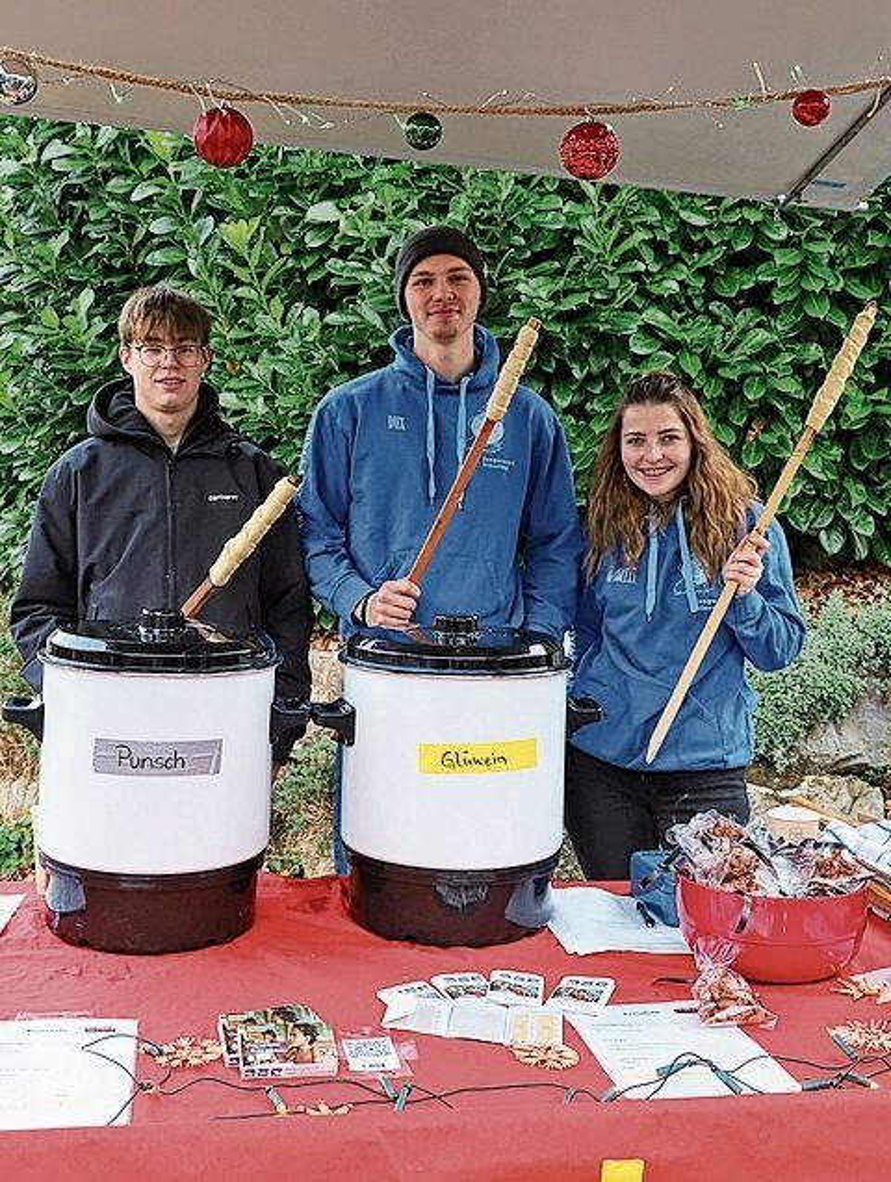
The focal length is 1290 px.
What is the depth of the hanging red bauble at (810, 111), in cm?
225.2
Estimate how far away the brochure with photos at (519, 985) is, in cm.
171.0
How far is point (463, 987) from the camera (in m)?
1.708
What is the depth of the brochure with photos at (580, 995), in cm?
169.5
